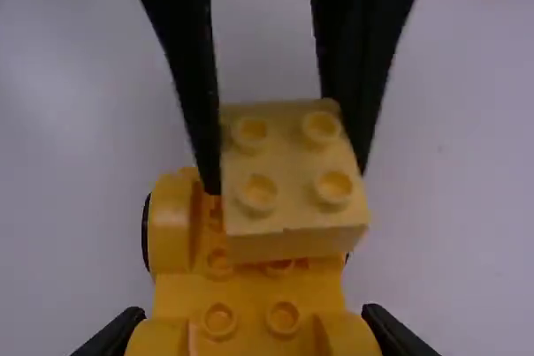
1. Is the dark wheel near 145,223 to the gripper's left or to its right?
Left.
2. vertical offset of the yellow block near 293,188 from the tool axis in the gripper's frame? Round it.
4 centimeters up.
3. vertical offset, wrist-cam image, gripper line to the dark wheel near 145,223
Round it.
3 centimeters up.
4. How far ahead, along the approach direction, is the dark wheel near 145,223 from the gripper fingers? Round it.
Around 1 centimeter.
